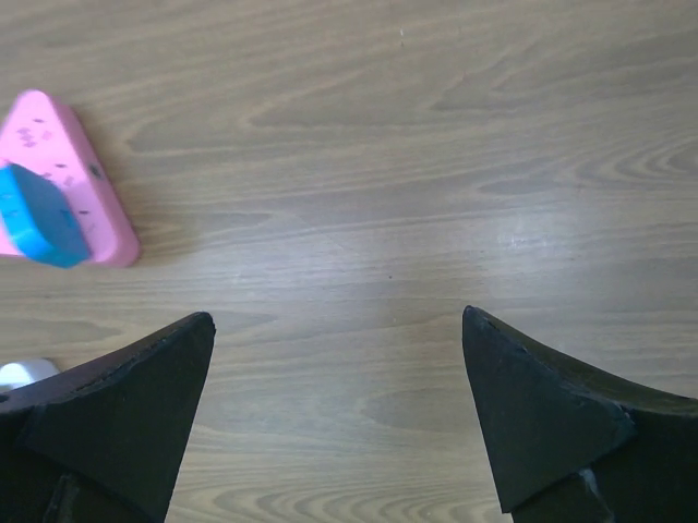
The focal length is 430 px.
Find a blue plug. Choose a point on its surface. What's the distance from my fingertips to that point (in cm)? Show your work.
Where the fingertips would meet: at (336, 320), depth: about 14.9 cm
Blue plug: at (41, 226), depth: about 26.0 cm
Forward = object depth - fingertip depth = 26.0 - 14.9 = 11.1 cm
Right of the fingertips: about -18.3 cm
Down from the fingertips: about -4.3 cm
Total distance = sqrt(forward^2 + right^2 + down^2) = sqrt(11.1^2 + (-18.3)^2 + (-4.3)^2) = 21.8 cm
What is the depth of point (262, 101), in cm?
31.5
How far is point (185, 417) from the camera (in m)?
0.124
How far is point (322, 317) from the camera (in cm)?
30.1
